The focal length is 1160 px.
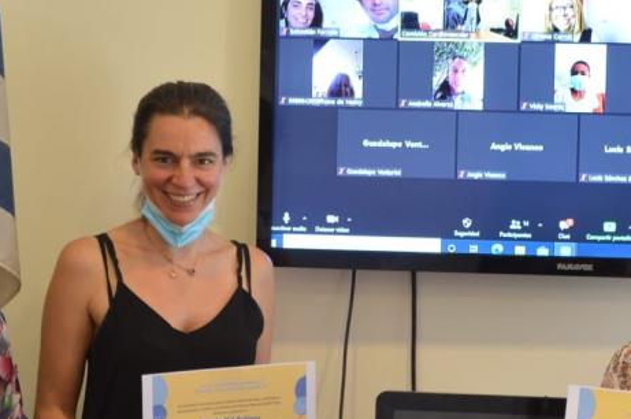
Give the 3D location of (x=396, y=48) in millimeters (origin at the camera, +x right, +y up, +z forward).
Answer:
(212, 420, 3029)

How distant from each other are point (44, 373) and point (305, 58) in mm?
1109

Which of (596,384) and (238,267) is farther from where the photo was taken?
(596,384)

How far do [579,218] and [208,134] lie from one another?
3.44 ft

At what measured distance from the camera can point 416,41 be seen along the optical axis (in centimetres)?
302

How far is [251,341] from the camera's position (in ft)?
7.89

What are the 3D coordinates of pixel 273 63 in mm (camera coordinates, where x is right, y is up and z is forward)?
(-108, 381, 3076)

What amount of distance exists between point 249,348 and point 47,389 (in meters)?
0.41

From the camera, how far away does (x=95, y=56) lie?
10.7ft

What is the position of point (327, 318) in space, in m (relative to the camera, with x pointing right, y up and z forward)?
(0.03, -0.30, 3.15)

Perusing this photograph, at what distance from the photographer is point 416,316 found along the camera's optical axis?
10.2 feet

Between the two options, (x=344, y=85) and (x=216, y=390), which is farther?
(x=344, y=85)

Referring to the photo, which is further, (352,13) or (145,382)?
(352,13)

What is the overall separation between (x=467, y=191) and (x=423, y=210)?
4.9 inches

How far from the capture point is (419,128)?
3020 millimetres

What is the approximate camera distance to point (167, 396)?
7.28ft

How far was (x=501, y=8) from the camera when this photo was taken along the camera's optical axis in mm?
2984

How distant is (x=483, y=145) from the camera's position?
9.81ft

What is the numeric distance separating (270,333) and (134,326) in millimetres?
338

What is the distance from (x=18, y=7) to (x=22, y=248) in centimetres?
66

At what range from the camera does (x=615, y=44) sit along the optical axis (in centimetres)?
293
